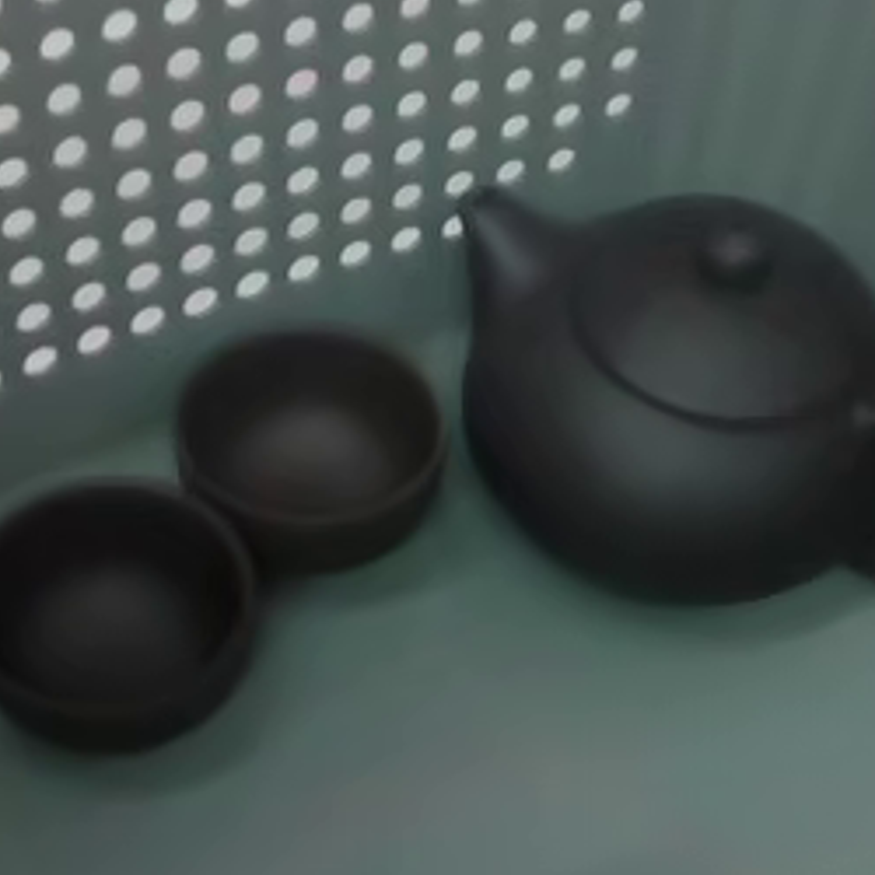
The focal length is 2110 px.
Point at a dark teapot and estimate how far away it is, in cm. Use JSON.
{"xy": [694, 418], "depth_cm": 35.9}
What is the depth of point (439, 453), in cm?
37.7
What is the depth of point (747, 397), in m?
0.36
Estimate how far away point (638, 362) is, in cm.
36.1
